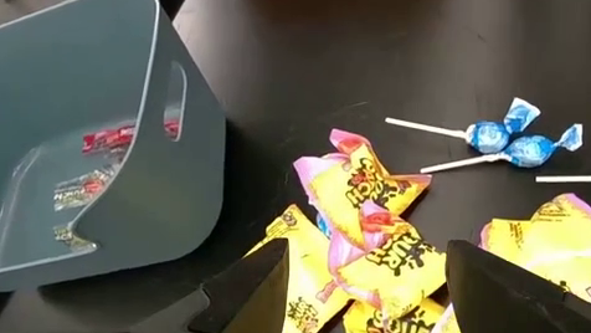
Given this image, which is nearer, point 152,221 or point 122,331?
point 152,221

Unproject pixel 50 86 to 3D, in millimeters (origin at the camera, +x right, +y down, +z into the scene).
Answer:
(-209, -68, 367)

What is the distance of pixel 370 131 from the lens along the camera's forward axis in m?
0.303

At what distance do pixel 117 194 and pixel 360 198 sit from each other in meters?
0.140

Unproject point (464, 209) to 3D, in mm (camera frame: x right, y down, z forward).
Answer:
(107, 27, 243)

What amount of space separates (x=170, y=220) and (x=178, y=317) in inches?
8.61

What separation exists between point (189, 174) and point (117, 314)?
142mm

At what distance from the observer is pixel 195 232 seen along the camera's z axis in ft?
0.981

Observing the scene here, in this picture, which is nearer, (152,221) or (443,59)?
(152,221)

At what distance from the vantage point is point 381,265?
8.59 inches

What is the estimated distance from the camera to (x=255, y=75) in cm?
38.9

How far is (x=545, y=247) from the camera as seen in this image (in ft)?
0.641

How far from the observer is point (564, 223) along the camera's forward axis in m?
0.198

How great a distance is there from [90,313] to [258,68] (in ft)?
0.851

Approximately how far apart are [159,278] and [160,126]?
13.9cm

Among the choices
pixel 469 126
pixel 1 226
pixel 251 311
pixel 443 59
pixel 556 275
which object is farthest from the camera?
pixel 1 226

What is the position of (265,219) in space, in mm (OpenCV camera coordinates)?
(-22, 40, 308)

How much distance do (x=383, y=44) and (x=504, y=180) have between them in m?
0.158

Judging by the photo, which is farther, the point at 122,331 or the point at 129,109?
the point at 129,109

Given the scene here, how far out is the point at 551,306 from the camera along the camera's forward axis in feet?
0.207

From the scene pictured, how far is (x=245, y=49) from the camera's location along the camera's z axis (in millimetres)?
414

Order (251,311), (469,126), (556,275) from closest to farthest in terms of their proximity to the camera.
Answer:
(251,311)
(556,275)
(469,126)

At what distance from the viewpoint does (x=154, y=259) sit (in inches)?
11.80
